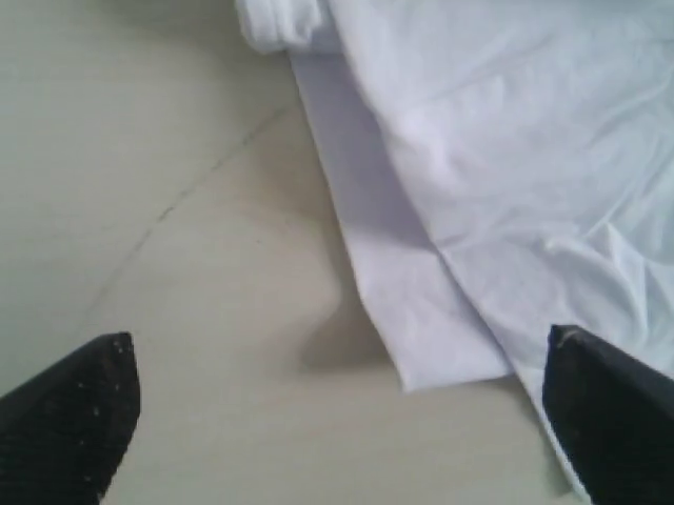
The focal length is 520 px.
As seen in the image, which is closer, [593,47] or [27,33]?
[27,33]

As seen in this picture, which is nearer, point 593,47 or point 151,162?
point 151,162

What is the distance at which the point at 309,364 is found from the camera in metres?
0.19

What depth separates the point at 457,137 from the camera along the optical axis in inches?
7.06

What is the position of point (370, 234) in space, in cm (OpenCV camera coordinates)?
(1.2, 0.2, 18.0)

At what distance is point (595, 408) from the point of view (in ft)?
0.33

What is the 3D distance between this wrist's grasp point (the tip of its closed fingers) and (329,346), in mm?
71

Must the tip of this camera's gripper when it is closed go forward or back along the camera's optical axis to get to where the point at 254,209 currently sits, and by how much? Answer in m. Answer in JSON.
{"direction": "forward", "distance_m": 0.051}

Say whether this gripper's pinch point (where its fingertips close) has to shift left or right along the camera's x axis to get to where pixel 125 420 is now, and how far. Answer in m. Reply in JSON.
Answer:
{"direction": "left", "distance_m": 0.047}

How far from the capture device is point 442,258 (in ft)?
0.63

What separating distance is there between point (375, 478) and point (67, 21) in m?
0.19

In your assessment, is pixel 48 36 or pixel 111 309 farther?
pixel 111 309

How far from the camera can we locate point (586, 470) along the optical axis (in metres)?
0.10

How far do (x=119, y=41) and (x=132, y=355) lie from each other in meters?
0.09

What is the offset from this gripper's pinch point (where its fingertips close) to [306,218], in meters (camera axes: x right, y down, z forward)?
(-0.011, -0.036, 0.056)

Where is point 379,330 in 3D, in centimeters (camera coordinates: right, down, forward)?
(1.7, 3.8, 19.2)

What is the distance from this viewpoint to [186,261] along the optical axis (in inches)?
6.70

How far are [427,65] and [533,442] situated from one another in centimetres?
16.3

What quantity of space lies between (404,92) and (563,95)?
5.9cm

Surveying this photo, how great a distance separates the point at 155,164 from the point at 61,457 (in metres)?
0.09

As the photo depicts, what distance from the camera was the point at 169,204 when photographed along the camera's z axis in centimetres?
16.4

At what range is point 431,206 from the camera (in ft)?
0.60

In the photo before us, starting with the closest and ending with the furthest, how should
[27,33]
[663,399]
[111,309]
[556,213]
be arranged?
[663,399]
[27,33]
[111,309]
[556,213]

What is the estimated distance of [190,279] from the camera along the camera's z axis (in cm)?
17.2

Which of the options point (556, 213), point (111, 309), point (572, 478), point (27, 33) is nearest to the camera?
point (27, 33)

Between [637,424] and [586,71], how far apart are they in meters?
0.14

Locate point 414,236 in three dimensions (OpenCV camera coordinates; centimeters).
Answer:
(2.8, 0.2, 18.5)
